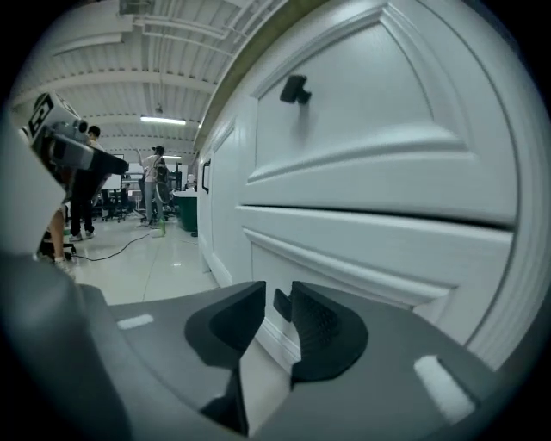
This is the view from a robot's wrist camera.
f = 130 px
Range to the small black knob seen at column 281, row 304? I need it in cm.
13.3 cm
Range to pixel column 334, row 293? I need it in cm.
7.8 cm
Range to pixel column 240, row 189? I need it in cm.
19.6 cm
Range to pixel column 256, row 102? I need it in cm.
15.9 cm
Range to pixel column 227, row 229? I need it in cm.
27.0 cm
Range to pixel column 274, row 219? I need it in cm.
12.6 cm
